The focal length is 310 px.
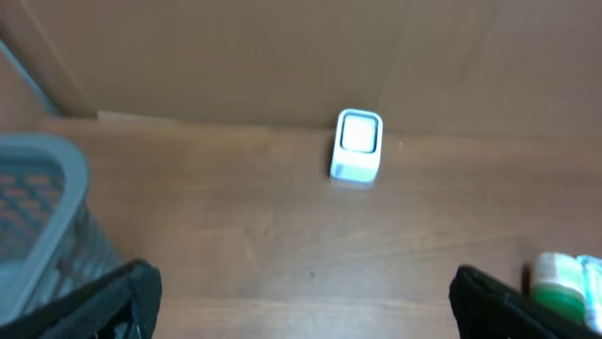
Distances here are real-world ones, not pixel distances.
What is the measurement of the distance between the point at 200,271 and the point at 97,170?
0.301 meters

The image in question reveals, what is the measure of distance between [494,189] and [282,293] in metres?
0.487

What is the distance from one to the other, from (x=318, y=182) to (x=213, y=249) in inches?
9.23

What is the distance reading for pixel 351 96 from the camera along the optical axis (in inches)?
25.29

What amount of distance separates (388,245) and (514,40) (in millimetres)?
424

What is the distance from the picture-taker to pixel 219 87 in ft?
2.075

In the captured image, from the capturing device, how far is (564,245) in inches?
22.54

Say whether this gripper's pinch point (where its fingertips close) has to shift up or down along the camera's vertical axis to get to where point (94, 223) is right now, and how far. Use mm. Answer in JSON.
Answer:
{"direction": "down", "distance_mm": 22}

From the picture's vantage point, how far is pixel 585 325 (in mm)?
452

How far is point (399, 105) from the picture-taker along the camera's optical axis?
65.9 cm

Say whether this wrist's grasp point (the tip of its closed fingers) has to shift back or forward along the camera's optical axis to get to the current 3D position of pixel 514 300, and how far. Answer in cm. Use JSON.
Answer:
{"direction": "back", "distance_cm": 2.5}

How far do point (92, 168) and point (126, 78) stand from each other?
0.192 meters

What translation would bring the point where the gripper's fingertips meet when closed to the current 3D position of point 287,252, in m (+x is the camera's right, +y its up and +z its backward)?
(-0.026, -0.106, -0.426)

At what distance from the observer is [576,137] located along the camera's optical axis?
722 mm

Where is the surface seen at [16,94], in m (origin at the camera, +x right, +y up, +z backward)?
(-0.584, 0.154, -0.616)

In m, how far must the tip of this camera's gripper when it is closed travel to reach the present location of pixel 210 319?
0.425

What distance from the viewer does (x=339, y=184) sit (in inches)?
24.20

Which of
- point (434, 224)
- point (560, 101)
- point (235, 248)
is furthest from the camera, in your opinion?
point (560, 101)

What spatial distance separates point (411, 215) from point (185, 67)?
525 mm

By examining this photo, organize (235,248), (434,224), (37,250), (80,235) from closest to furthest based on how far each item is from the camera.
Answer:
1. (37,250)
2. (80,235)
3. (235,248)
4. (434,224)

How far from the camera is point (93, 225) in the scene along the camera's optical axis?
0.315 meters

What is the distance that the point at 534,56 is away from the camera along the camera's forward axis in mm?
558

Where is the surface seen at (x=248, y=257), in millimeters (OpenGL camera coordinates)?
(-91, -146, -512)

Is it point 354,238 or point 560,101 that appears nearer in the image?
point 354,238

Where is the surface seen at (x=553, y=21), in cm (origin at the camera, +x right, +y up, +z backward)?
(41.7, 24.9, -50.4)

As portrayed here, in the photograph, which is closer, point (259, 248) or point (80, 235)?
point (80, 235)

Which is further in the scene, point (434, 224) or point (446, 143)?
point (446, 143)
